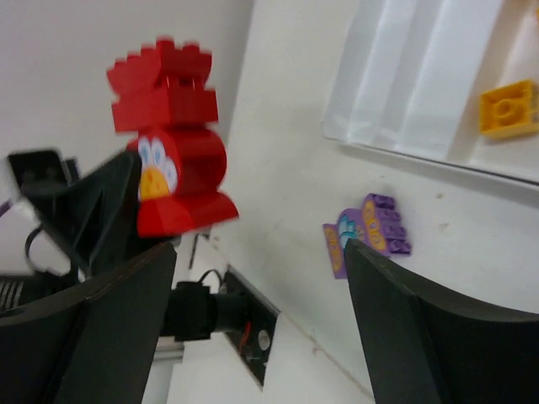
Would a 100 millimetres advance of the TCP along its approach vector fall short of the white plastic tray @ (419, 59)? Write 1 for yes and 0 for no.
Answer: 1
Distance, please: fingertips to the yellow brick @ (508, 108). I need it in millimetres. A rough figure will do. Spell it out.
Answer: two hundred eleven millimetres
can u tell if the white plastic tray @ (419, 59) is left or right of gripper
Answer: right
